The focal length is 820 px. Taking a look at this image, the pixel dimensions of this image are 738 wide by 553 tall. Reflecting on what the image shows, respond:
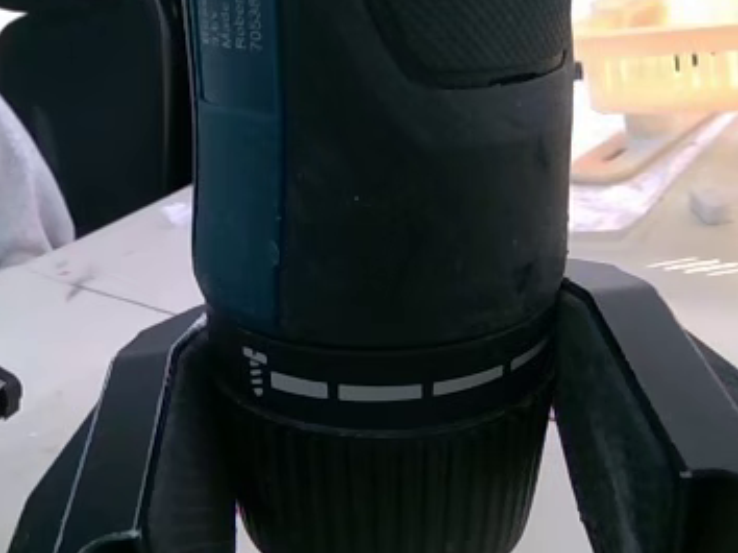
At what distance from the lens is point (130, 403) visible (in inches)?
2.89

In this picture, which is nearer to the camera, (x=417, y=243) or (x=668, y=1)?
(x=417, y=243)

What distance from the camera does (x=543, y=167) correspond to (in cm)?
7.5

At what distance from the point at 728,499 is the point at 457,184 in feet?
0.10

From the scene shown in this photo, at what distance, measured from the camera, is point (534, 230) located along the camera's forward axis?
76 mm

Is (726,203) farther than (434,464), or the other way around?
(726,203)

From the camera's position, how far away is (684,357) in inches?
2.82

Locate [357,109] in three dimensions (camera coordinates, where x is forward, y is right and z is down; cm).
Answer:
(6.7, -0.1, -1.4)

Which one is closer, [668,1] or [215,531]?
[215,531]

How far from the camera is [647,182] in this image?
0.45 m

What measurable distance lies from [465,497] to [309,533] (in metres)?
0.02

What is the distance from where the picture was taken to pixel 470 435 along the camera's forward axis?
3.15 inches

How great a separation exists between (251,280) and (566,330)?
3.2 cm

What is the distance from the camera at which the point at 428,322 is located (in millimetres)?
74

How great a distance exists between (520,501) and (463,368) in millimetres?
24

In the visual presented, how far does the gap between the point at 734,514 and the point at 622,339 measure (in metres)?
0.02

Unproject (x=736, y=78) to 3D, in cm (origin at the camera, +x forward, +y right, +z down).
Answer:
(41.1, 17.9, -9.7)

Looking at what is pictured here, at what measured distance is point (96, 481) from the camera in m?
0.07

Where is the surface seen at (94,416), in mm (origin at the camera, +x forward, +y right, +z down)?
(72, -25, 13)

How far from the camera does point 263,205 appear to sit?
2.82 inches

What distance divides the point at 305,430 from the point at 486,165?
30 mm
